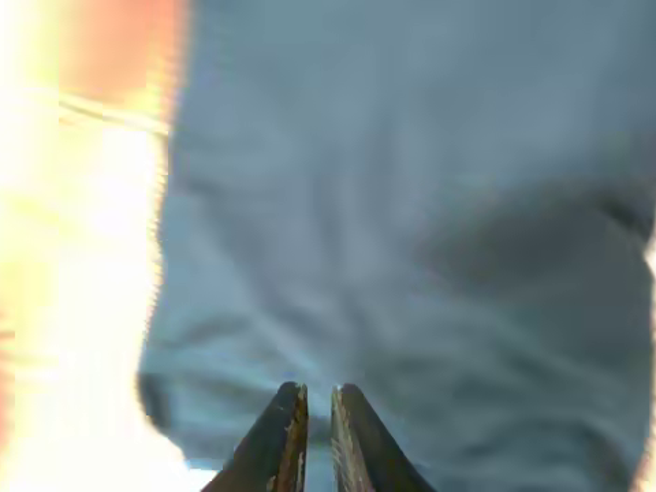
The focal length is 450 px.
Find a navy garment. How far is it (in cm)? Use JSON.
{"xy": [422, 149], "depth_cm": 17.4}
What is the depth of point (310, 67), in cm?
20.3
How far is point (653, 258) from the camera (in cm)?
14.3
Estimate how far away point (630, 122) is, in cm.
14.5
